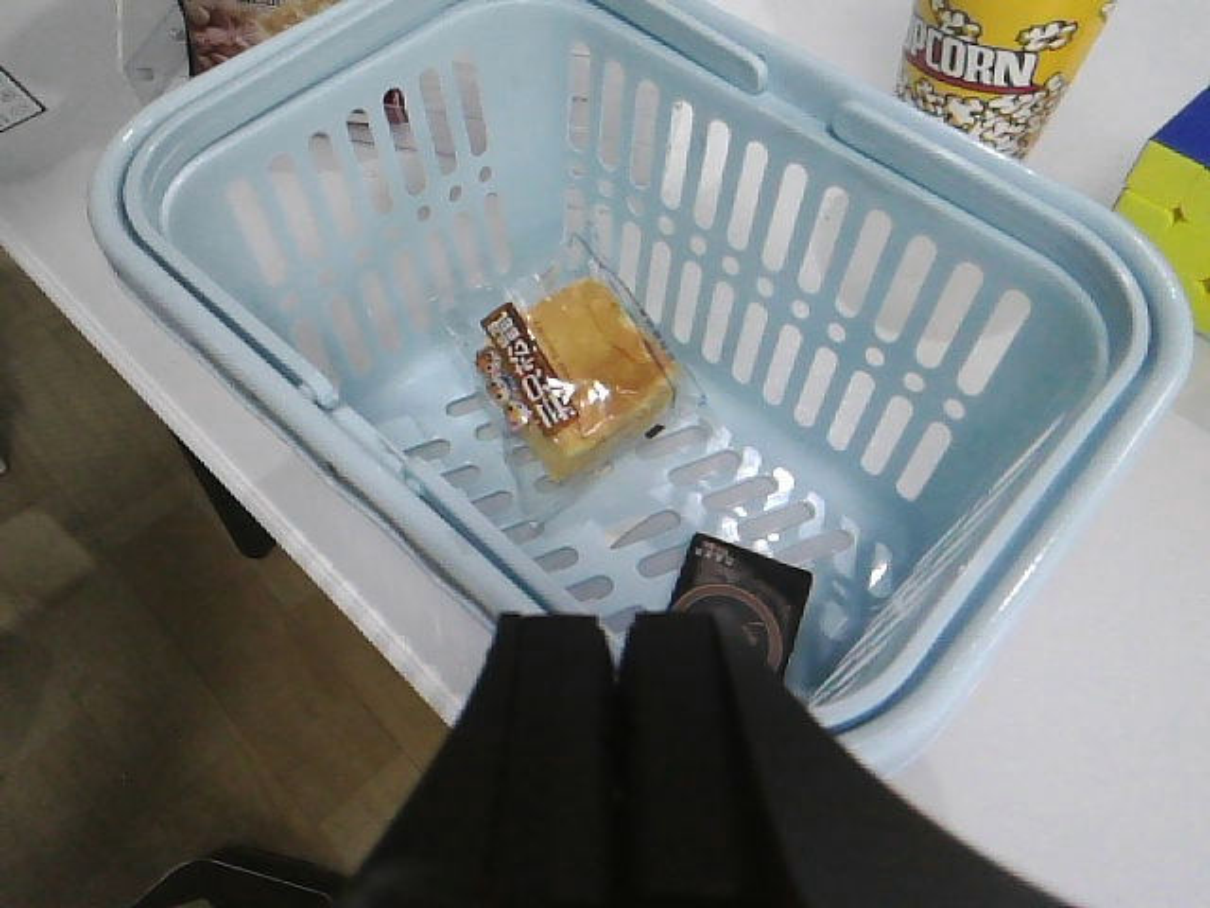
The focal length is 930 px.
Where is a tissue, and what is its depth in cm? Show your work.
Position in the image: (747, 591)
Endpoints: (675, 582), (798, 627)
Apparent size = √((798 − 675)² + (627 − 582)²) = 131 px
Actual size ≈ 5.3 cm
Depth = focal length × actual size ÷ apparent size = 930 × 5.3 ÷ 131 = 37.6 cm
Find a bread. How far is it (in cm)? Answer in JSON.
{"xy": [575, 377], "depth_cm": 42.0}
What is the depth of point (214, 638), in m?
1.225
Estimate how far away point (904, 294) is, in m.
0.354
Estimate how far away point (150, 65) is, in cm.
63.1
